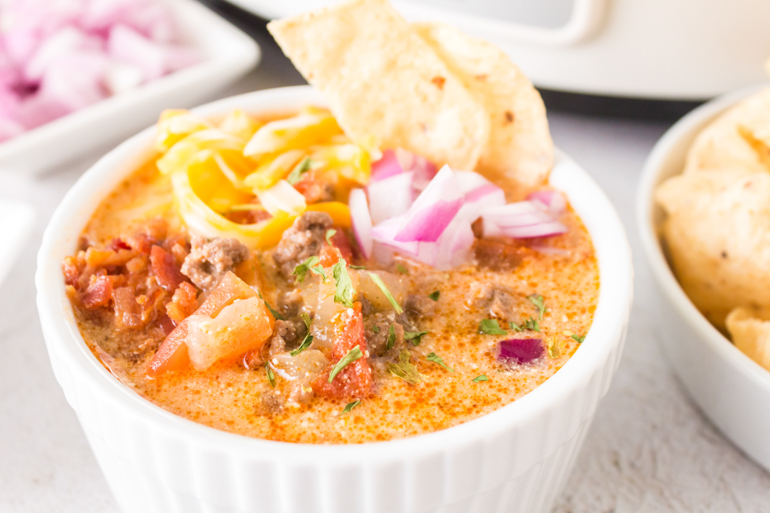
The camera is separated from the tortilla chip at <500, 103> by 9.2 inches.
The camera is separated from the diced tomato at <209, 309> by 7.6 inches.
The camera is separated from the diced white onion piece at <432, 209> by 8.4 inches.
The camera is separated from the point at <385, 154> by 9.2 inches.
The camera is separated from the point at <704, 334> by 8.6 inches.
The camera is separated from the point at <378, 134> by 9.2 inches.
